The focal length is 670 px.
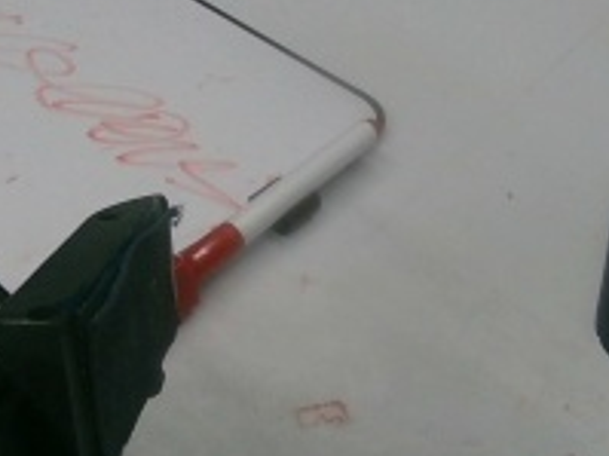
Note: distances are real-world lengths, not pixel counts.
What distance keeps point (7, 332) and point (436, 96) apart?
246 mm

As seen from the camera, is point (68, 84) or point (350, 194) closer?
point (350, 194)

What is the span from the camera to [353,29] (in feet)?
1.06

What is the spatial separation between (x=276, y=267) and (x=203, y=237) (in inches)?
0.98

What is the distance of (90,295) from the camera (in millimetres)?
75

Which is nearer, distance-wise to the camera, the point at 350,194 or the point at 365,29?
the point at 350,194

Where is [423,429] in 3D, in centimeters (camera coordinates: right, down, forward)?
(3.2, 5.3, 17.5)

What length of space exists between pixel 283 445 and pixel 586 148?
18.5 centimetres

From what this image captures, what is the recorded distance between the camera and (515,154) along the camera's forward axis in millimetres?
265

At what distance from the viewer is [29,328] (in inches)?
2.71

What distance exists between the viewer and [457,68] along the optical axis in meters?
0.31

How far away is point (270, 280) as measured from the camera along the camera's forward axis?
20.6cm

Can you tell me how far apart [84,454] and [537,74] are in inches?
11.48

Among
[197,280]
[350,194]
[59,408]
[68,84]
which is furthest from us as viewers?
[68,84]

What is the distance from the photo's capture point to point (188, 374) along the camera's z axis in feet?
0.59

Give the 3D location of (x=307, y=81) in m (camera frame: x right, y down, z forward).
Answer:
(0.002, -0.062, 0.281)

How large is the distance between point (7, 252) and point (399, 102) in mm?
164

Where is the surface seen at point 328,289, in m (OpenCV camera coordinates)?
(0.008, 0.019, 0.206)

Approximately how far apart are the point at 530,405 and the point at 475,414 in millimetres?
17

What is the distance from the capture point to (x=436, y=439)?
0.17 metres

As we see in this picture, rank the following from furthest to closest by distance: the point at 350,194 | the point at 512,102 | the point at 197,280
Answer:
the point at 512,102 → the point at 350,194 → the point at 197,280

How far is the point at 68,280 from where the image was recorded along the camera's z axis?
0.253ft

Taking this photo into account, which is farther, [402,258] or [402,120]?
[402,120]
